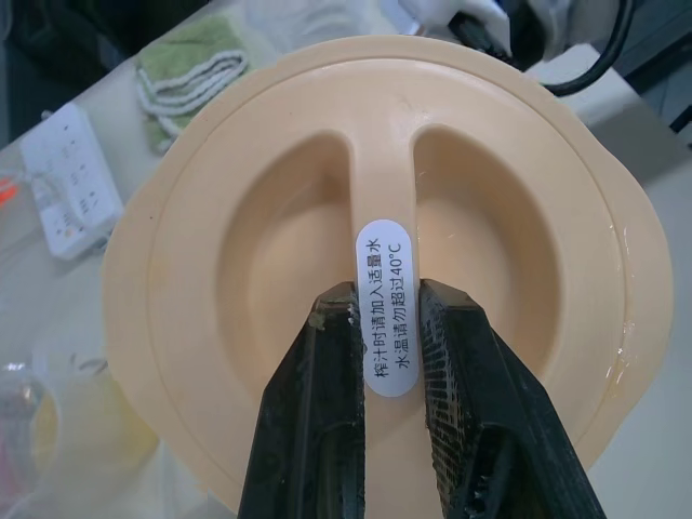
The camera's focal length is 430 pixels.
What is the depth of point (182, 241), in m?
0.107
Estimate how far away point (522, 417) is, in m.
0.061
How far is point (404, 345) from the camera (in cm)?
9.9
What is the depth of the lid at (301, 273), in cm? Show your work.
Actual size ~ 14.0 cm
Edge pixels: (103, 298), (659, 228)
Size in pixels = sqrt((659 - 103)**2 + (298 - 228)**2) = 560 px
Distance = focal length * actual size / size in pixels = 430 * 14.0 / 560 = 10.8 cm
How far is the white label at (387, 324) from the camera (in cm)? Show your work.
Actual size ~ 4.1 cm
Edge pixels: (383, 219), (391, 396)
Size in pixels = sqrt((391 - 383)**2 + (396 - 219)**2) = 177 px
Distance = focal length * actual size / size in pixels = 430 * 4.1 / 177 = 10.0 cm
